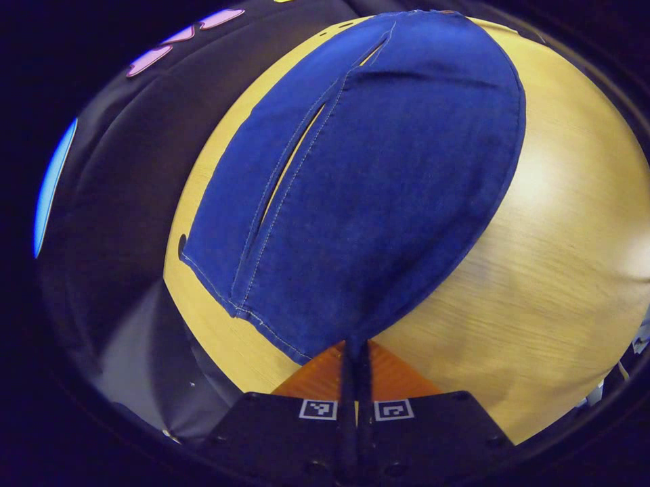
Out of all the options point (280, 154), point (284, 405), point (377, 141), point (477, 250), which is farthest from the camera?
point (280, 154)

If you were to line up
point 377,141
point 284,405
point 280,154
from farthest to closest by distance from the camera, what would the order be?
point 280,154 → point 377,141 → point 284,405

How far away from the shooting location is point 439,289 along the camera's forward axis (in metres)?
0.12

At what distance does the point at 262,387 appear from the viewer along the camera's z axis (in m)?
0.20

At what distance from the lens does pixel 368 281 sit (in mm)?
149

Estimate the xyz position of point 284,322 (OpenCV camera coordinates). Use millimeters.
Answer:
(-39, 83, 186)

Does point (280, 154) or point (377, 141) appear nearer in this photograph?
point (377, 141)

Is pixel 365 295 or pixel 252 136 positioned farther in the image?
pixel 252 136

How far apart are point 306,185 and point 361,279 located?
10.6cm

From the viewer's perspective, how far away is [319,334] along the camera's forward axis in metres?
0.17

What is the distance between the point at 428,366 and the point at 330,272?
0.360 feet

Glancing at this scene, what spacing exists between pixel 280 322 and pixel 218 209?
19.3 cm

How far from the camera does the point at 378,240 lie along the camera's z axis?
14.8 cm

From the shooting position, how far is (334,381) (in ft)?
0.27

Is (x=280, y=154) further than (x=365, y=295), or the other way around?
(x=280, y=154)

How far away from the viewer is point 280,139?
0.22 meters

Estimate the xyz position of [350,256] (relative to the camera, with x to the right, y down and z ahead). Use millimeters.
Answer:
(19, 11, 158)

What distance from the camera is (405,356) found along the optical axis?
0.13 metres

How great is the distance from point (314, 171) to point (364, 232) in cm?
8.2

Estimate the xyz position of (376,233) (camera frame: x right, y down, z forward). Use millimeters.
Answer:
(36, -8, 149)

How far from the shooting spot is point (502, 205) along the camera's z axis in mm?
102

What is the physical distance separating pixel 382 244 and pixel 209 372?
570mm

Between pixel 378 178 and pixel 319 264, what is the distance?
8.9cm
